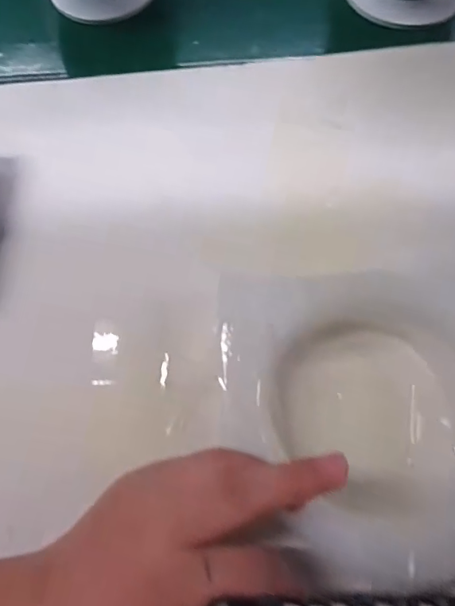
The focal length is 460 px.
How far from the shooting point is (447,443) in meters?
0.264

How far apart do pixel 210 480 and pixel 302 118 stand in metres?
0.242

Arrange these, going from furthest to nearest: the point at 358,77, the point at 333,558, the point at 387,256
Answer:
the point at 358,77 > the point at 387,256 > the point at 333,558

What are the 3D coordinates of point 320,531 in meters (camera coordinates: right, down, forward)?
(0.039, 0.098, 0.225)

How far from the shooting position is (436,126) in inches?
12.41

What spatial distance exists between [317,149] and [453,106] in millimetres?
95

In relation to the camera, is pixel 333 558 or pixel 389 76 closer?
pixel 333 558

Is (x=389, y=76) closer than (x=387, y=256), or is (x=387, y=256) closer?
(x=387, y=256)

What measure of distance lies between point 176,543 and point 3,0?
93.6 centimetres

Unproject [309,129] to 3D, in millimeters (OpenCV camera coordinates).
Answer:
(55, -123, 316)

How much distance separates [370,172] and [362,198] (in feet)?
0.065

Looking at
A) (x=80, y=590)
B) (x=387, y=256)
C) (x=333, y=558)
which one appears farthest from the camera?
(x=387, y=256)

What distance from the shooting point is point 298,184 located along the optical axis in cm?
31.0

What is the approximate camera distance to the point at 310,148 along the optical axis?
0.314 meters

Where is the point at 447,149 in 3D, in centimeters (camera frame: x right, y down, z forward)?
(14.0, -10.3, 31.1)

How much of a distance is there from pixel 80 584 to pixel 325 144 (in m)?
0.284

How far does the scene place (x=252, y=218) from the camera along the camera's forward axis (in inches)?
12.25

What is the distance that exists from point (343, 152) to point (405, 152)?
1.52 inches

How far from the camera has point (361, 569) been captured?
0.724ft

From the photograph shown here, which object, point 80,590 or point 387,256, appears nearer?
point 80,590

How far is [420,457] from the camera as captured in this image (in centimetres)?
26.9

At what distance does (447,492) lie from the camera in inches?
10.23

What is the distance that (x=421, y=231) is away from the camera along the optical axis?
0.293 meters
